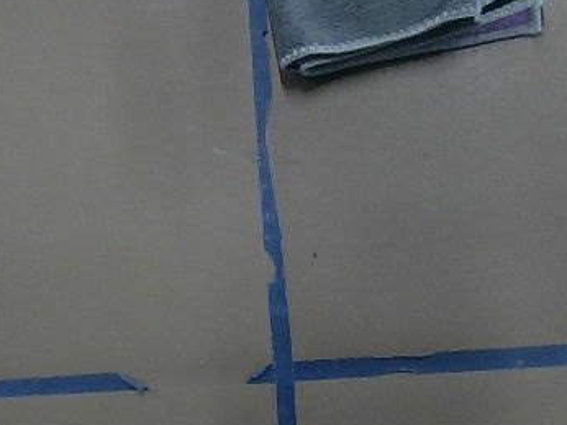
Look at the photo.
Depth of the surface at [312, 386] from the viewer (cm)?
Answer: 37.8
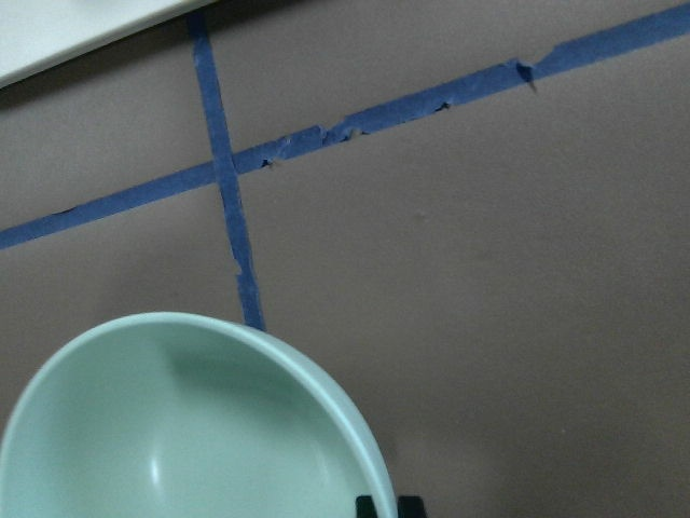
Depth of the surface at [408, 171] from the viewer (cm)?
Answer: 18.9
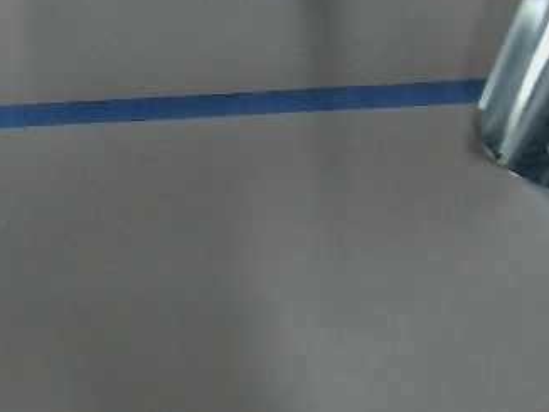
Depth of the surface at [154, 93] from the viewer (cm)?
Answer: 33.4
